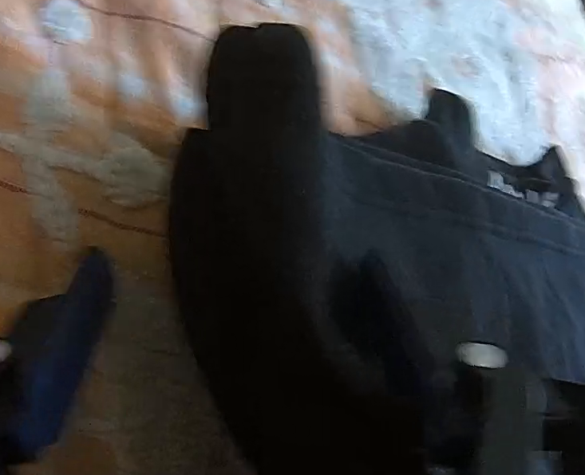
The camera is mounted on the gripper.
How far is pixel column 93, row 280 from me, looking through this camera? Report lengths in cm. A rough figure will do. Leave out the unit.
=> 10
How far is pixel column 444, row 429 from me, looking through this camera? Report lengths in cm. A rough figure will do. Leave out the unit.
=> 8
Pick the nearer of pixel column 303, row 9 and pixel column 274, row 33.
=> pixel column 274, row 33
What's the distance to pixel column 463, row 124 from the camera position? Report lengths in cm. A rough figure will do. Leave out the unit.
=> 21
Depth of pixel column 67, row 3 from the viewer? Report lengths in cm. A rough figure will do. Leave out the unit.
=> 13
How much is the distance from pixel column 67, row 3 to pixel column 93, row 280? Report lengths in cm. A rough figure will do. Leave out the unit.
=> 10
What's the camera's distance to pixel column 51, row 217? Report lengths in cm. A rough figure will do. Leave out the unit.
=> 11
